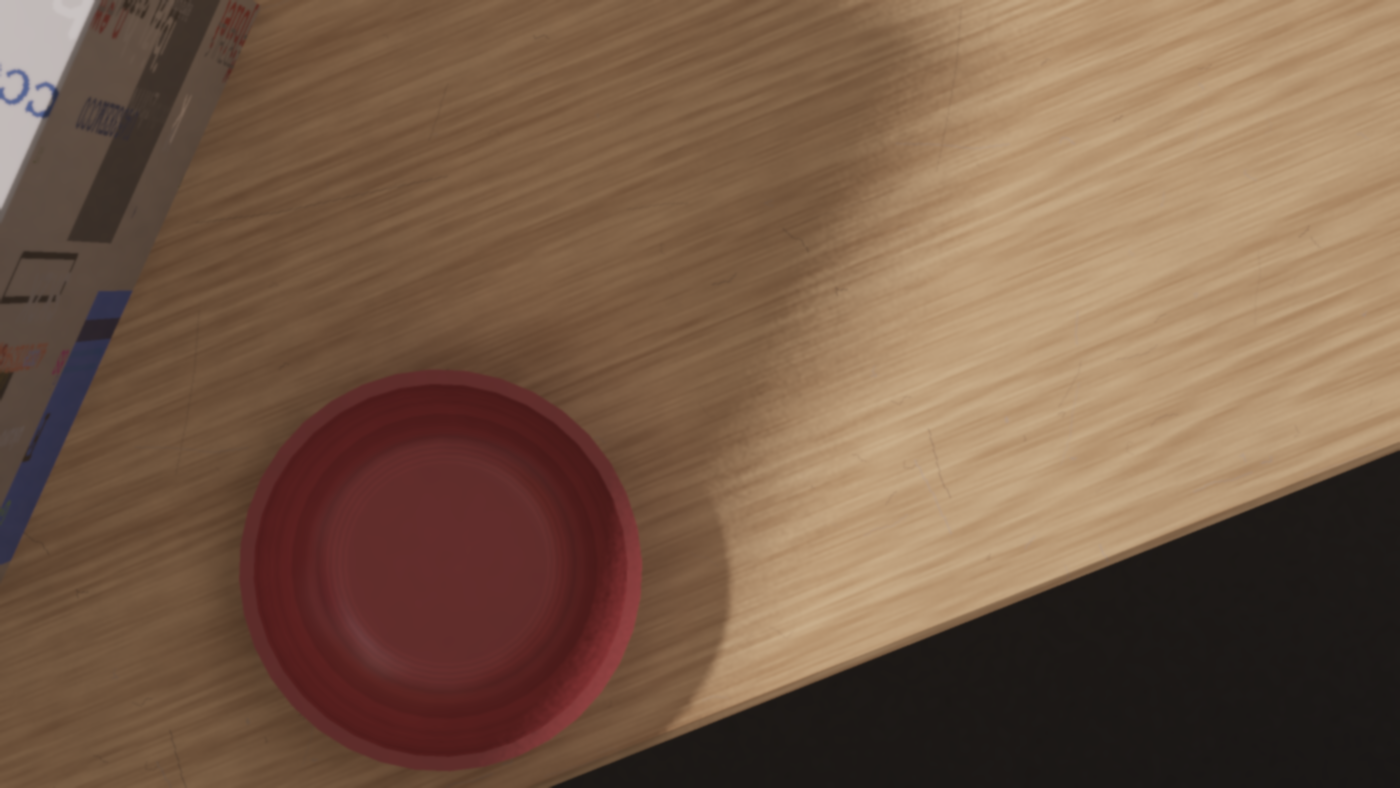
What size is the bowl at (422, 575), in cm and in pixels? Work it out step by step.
Physical size ≈ 8.3 cm
Opposite edges: (250, 633), (630, 506)
Apparent size = √((630 − 250)² + (633 − 506)²) = 401 px
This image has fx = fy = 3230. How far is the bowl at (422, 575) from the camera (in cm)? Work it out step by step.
Depth = focal length × physical size / apparent size = 3230 × 8.3 / 401 = 66.9 cm
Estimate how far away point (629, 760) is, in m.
1.301
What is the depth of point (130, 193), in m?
0.630
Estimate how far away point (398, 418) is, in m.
0.673
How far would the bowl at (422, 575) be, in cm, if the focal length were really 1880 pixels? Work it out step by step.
Depth = focal length × physical size / apparent size = 1880 × 8.3 / 401 = 38.9 cm
